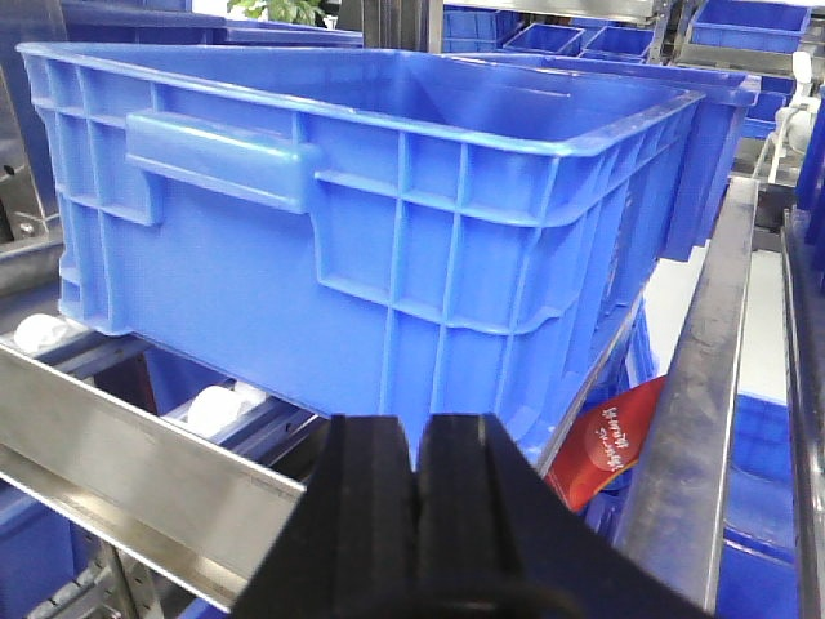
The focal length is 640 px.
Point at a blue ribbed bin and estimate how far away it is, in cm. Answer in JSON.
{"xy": [391, 244], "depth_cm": 26.5}
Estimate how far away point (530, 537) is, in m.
0.077
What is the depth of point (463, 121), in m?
0.662
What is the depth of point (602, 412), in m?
0.857
